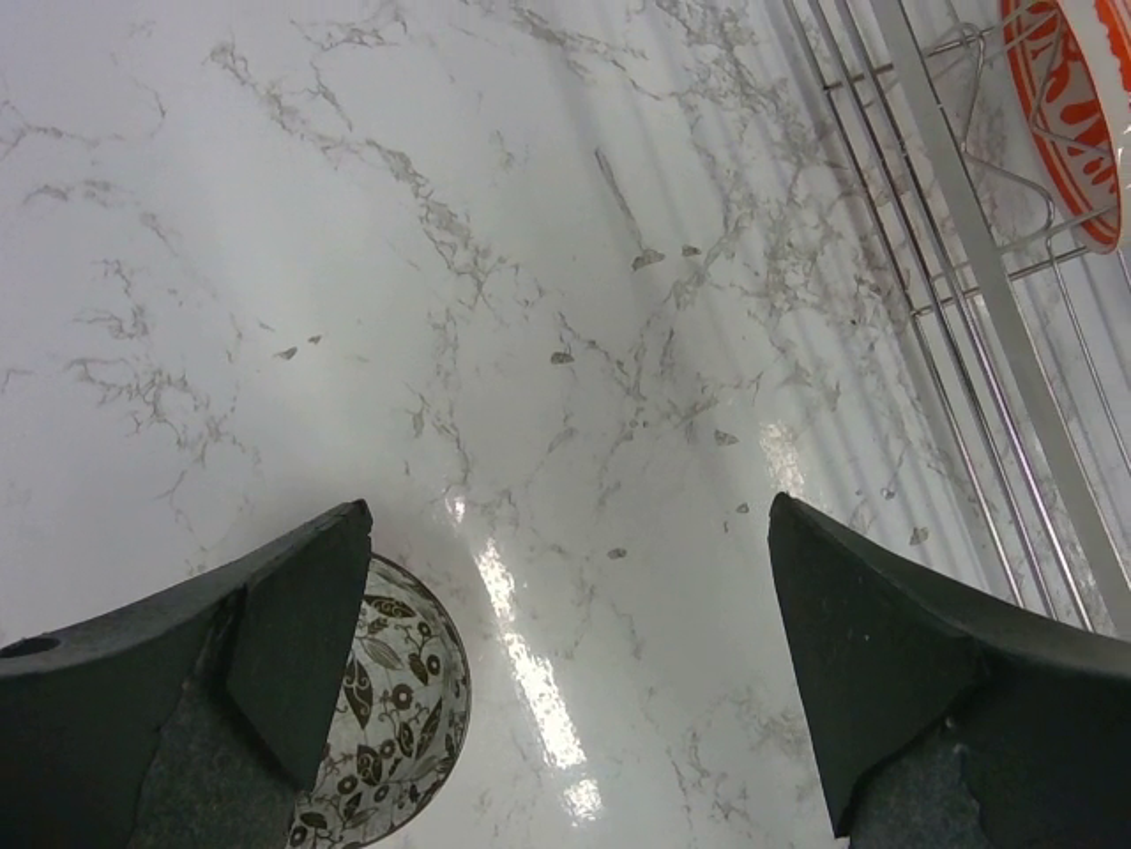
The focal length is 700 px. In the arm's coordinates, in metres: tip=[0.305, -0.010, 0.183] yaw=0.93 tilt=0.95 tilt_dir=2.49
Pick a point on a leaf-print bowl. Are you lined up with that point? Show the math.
Leaf-print bowl: pixel (380, 708)
Going straight down, the gripper lands at: (570, 493)
Offset right in the picture ≈ -0.084 m
Offset up in the picture ≈ -0.094 m
Picture right, in the arm's axes = (cos(yaw), sin(yaw)) = (cos(0.93), sin(0.93)) = (0.598, 0.802)
Picture up, in the arm's axes = (-sin(yaw), cos(yaw)) = (-0.802, 0.598)
Move = offset right * picture right + offset up * picture up = -0.084 * (0.598, 0.802) + (-0.094) * (-0.802, 0.598) = (0.025, -0.124) m
Goal = tip + move = (0.305, -0.010) + (0.025, -0.124) = (0.330, -0.134) m
Length of the move = sqrt(0.025^2 + (-0.124)^2) = 0.126 m
Lined up (within 0.02 m)? 0.126 >= 0.02, so no
